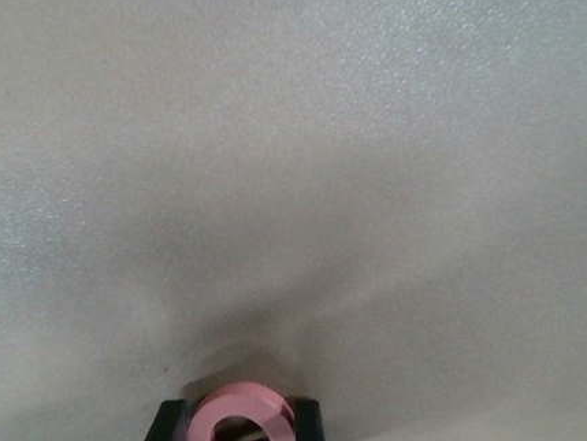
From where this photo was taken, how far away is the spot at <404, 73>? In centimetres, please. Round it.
14
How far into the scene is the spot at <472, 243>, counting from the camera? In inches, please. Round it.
6
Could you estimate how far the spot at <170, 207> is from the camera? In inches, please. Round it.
6
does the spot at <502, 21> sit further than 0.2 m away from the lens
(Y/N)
N
